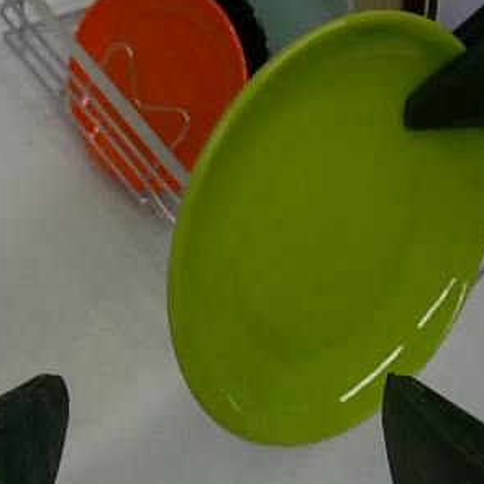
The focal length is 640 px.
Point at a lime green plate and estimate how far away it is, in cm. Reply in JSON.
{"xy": [332, 235], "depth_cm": 23.1}
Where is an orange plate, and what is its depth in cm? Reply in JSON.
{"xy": [161, 38], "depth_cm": 44.1}
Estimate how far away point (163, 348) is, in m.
0.474
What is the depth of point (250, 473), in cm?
46.7
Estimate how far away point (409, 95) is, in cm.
21.6
